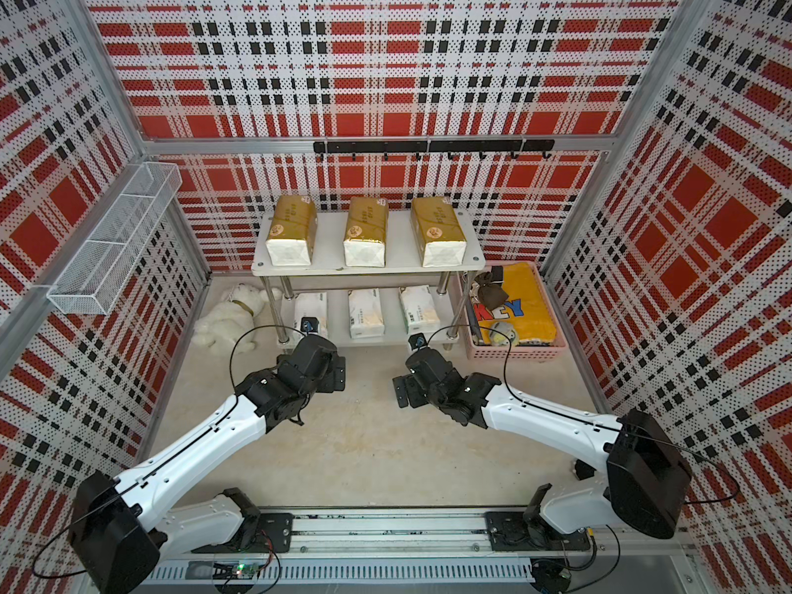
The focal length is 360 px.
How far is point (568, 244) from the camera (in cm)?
114.1
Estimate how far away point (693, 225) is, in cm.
73.2
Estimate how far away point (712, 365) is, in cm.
69.6
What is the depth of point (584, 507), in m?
0.54
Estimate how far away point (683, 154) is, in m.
0.75
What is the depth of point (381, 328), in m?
0.96
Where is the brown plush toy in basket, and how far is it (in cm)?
(491, 295), 104.4 cm
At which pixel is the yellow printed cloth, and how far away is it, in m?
(526, 307), 1.034 m
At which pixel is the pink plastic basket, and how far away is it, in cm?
(508, 315), 102.3 cm
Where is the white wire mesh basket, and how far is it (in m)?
(109, 253), 0.747 m
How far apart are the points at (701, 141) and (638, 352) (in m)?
0.47
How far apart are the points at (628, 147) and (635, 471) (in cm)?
84.3
